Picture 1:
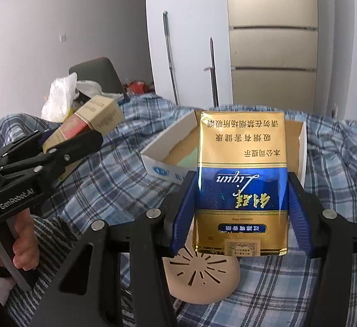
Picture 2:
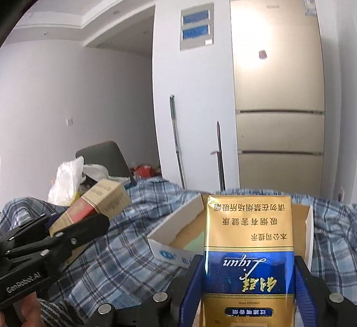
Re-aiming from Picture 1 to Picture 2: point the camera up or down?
Up
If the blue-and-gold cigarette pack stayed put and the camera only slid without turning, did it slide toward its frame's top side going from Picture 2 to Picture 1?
No
